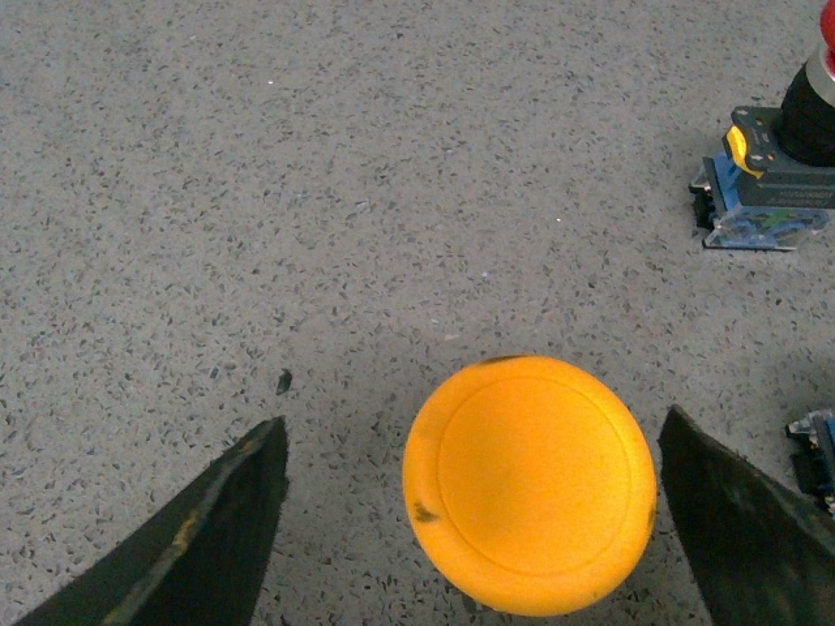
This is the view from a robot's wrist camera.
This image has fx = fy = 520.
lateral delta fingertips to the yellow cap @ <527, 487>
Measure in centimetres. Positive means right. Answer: +0.7
